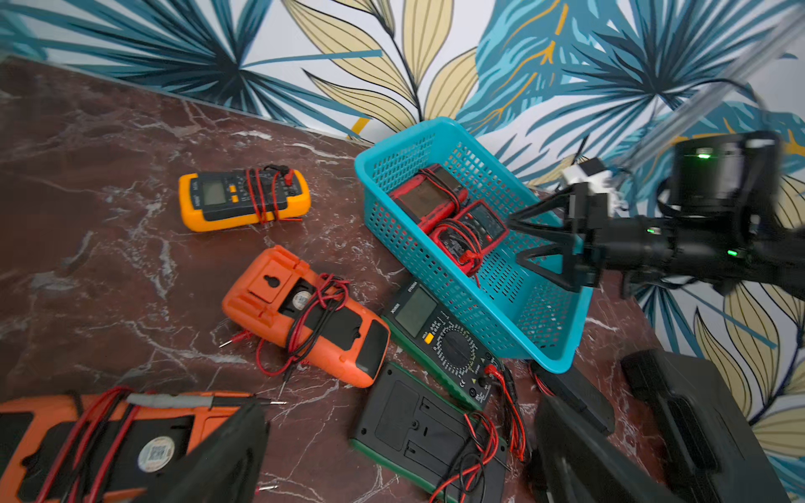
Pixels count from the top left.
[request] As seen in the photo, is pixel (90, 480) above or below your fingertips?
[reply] below
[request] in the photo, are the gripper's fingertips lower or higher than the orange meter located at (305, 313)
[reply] lower
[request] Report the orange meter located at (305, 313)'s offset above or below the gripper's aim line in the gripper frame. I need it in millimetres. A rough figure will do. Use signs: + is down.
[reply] 96
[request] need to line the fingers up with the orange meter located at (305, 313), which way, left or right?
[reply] left
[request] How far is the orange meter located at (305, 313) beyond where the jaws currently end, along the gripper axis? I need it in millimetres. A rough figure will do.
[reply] 167
